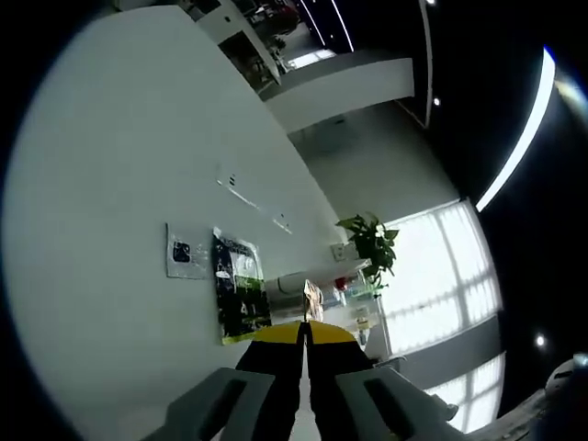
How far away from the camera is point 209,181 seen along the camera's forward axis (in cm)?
27.4

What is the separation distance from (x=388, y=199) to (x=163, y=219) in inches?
103.11

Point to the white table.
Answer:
(119, 165)

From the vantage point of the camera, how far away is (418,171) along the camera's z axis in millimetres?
2348

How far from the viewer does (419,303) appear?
195.7 centimetres

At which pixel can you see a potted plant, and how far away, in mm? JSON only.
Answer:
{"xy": [371, 243], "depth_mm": 967}

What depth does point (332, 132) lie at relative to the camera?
3017 millimetres

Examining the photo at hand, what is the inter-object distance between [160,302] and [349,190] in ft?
8.839

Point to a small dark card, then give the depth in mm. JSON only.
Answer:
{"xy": [185, 253], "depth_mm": 195}

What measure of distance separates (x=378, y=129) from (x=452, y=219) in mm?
1861

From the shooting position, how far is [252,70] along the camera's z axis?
2667 mm

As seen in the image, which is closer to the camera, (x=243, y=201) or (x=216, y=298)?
(x=216, y=298)

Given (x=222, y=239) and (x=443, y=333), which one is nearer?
(x=222, y=239)

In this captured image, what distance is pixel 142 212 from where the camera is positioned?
151mm

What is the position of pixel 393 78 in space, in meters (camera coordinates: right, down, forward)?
(1.196, -2.035, 1.736)

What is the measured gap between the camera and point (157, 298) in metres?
0.142

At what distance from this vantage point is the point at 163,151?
191 mm

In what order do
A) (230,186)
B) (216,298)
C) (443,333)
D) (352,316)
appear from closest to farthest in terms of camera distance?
1. (216,298)
2. (230,186)
3. (352,316)
4. (443,333)

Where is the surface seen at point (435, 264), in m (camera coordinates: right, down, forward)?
(1.678, 0.391, 2.014)

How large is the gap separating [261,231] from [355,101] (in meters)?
2.610
